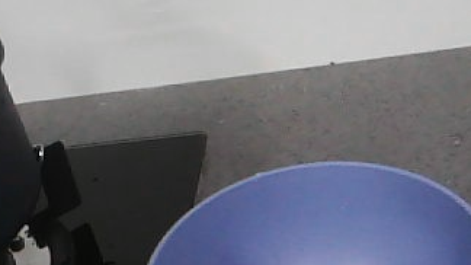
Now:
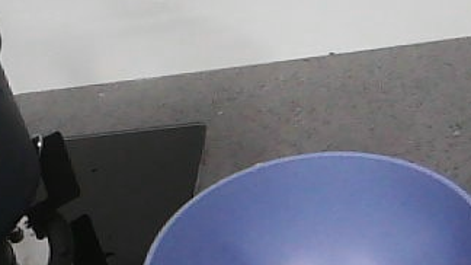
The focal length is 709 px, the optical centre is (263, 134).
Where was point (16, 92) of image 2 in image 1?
[17, 102]
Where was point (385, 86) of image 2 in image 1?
[385, 96]
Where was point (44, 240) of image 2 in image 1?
[45, 249]
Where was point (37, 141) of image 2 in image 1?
[38, 151]
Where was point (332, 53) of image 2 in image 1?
[332, 63]
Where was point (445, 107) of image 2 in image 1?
[445, 116]
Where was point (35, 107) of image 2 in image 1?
[35, 116]
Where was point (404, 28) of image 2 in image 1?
[404, 38]
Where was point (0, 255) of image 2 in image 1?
[1, 264]
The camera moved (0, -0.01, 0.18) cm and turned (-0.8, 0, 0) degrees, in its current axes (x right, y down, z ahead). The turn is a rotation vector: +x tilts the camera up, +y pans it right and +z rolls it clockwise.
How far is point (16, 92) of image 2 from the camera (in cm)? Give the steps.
Match in image 1: (17, 102)
Lens distortion: small
Without the rotation = (17, 102) rotated by (0.8, 0, 0) degrees = (17, 92)
Parallax in x = 17 - 16 = 1 px, too small to triangulate
Depth by eye ≈ 65.2 cm
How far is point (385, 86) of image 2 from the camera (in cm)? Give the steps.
Match in image 1: (385, 96)
Lens distortion: small
Without the rotation = (385, 96) rotated by (0.8, 0, 0) degrees = (385, 86)
Parallax in x = 385 - 385 = 0 px, too small to triangulate
Depth by eye ≈ 55.5 cm
